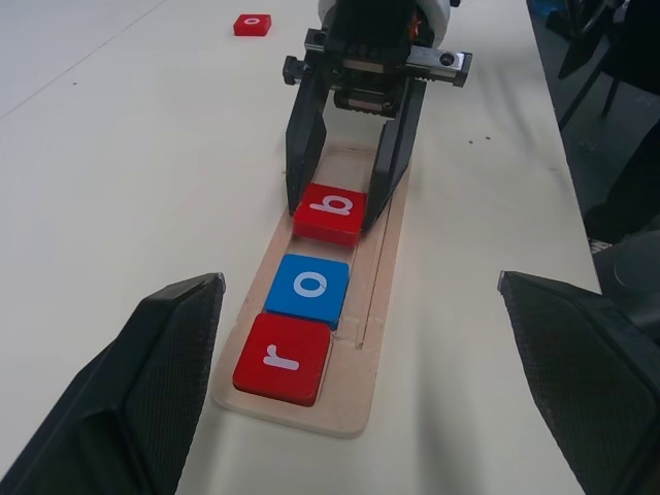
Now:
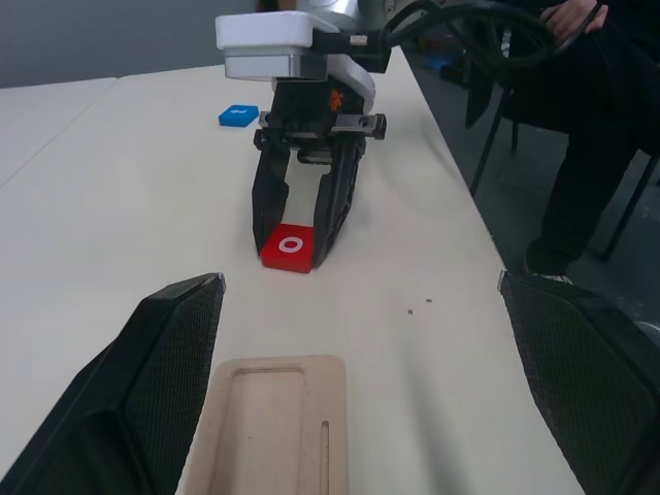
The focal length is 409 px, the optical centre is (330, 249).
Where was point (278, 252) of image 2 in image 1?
moved
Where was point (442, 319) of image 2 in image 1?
[550, 209]
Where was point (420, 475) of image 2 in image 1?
[498, 323]
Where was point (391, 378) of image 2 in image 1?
[487, 244]
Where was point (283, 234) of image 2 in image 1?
moved
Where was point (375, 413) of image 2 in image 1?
[466, 266]
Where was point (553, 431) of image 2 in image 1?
on the gripper
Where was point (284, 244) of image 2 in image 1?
moved
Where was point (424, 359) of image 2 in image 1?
[523, 236]
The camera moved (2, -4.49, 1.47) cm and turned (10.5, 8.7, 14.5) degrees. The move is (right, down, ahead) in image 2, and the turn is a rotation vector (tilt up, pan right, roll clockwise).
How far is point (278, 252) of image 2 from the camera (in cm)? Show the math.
Match in image 1: it moved, so can't triangulate
Depth by eye ≈ 26.4 cm
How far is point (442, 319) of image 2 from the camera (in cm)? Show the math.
Match in image 1: (550, 209)
Lens distortion: small
Without the rotation = (550, 209) rotated by (-10.5, -8.7, -14.5) degrees = (468, 241)
Parallax in y = 241 - 319 = -78 px
Pixels from centre = 241 - 249 = -8 px
Depth = (focal length × move down - pixels from centre × move ahead) / parallax = (409 × (-4.49) - (-8) × 1.47) / (-78) = (-1836.41 - (-11.76)) / (-78) = -1824.65 / (-78) = 23.4 cm
